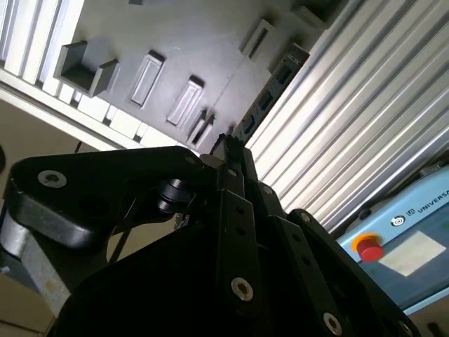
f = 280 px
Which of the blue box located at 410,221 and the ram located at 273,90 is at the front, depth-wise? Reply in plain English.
Comparing the blue box located at 410,221 and the ram located at 273,90, the smaller distance from the camera belongs to the ram.
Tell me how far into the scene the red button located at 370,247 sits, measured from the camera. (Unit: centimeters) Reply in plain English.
Looking through the camera, the red button located at 370,247 is about 33.9 centimeters away.
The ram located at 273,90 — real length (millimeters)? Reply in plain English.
The span of the ram located at 273,90 along its longest direction is 61 millimeters.
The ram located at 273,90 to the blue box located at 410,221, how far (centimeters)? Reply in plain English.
The Euclidean distance from the ram located at 273,90 to the blue box located at 410,221 measures 29.3 centimeters.
